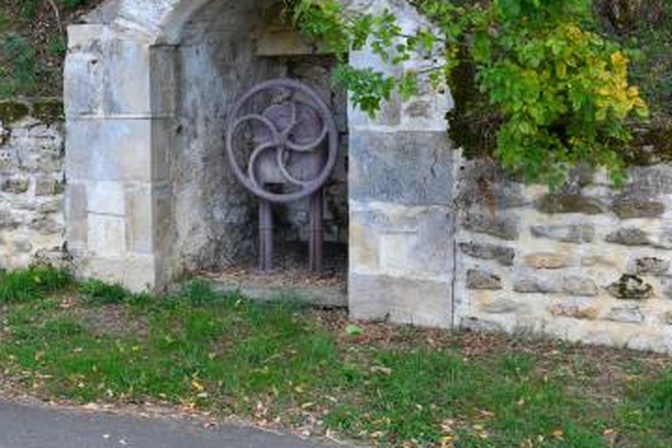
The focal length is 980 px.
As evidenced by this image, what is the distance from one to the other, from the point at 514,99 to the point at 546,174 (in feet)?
1.69

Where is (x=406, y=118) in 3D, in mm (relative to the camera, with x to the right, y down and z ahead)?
(407, -619, 5713)

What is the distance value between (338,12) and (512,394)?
216cm

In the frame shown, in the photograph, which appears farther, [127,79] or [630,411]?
[127,79]

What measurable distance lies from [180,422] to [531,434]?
1.64 meters

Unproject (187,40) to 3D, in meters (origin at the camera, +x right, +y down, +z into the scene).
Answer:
(-1.04, -1.28, 6.69)

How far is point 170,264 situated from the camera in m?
6.82

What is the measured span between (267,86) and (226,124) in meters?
0.69

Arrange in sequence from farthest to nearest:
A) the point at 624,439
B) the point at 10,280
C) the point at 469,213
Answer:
1. the point at 10,280
2. the point at 469,213
3. the point at 624,439

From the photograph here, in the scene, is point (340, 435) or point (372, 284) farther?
point (372, 284)

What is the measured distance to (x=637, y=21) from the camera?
21.2 ft

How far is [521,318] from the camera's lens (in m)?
5.59

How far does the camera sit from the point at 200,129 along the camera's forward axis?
7027 millimetres

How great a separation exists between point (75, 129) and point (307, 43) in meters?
1.82

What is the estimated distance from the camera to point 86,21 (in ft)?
21.3

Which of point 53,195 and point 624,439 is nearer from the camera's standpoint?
point 624,439

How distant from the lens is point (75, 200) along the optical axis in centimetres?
677

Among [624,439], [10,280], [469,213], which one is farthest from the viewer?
[10,280]

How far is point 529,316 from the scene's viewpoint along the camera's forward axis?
558 centimetres

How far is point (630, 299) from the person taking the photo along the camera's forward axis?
5324 mm

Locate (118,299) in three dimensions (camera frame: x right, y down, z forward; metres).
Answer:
(-1.48, 0.51, 6.61)

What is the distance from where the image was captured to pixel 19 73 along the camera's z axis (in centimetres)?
782

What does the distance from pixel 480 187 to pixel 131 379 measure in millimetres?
2198
